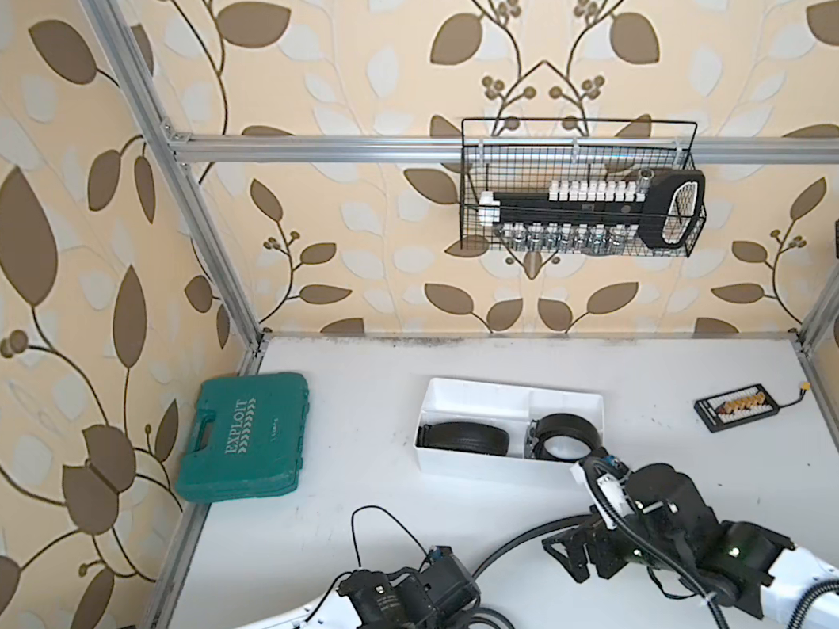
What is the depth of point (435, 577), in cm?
64.5
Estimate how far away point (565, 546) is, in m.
0.70
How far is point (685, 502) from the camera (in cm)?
61.1
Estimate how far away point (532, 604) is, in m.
0.88
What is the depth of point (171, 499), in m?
1.00
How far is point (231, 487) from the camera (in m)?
0.96
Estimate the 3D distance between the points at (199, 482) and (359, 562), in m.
0.42
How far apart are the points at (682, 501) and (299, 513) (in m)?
0.65
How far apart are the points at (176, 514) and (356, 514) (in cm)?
47.1
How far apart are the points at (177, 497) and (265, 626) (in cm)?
59.3
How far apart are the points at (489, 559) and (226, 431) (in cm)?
51.6
